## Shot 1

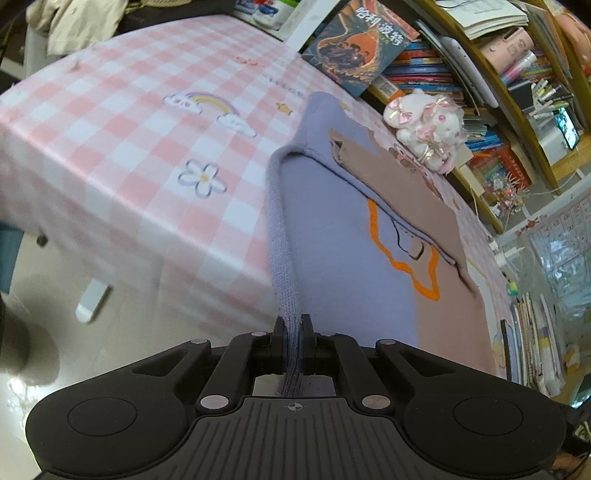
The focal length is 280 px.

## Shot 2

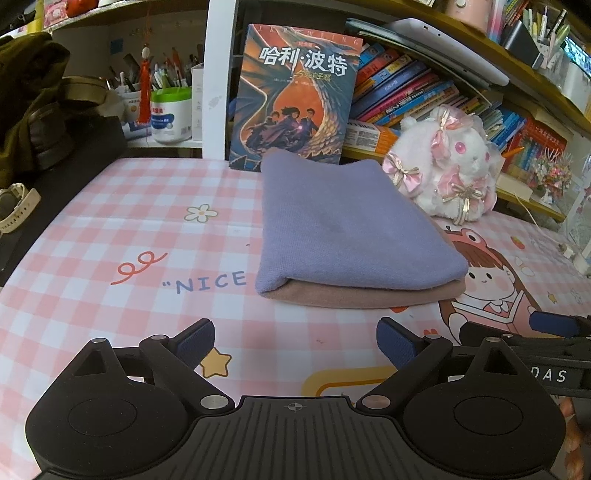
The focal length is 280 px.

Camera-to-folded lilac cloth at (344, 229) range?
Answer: The estimated depth of the folded lilac cloth at (344, 229) from the camera is 24.2 cm.
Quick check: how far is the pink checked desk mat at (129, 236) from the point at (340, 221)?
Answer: The distance separating the pink checked desk mat at (129, 236) and the point at (340, 221) is roughly 22.1 cm.
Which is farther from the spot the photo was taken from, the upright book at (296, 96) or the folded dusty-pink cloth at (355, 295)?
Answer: As for the upright book at (296, 96) and the folded dusty-pink cloth at (355, 295), the farther away is the upright book.
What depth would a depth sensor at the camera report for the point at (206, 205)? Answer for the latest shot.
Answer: The image puts the point at (206, 205) at a depth of 32.0 cm.
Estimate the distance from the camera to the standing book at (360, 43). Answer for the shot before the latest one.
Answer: Along the camera's viewing axis, the standing book at (360, 43) is 45.9 cm out.
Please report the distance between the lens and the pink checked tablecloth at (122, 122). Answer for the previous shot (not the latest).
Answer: The pink checked tablecloth at (122, 122) has a depth from the camera of 17.8 cm.
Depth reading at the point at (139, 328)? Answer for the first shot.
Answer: The camera sees the point at (139, 328) at a depth of 71.0 cm.
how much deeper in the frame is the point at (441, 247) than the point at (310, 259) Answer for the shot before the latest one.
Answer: The additional distance from the camera to the point at (441, 247), beyond the point at (310, 259), is 12.9 cm.
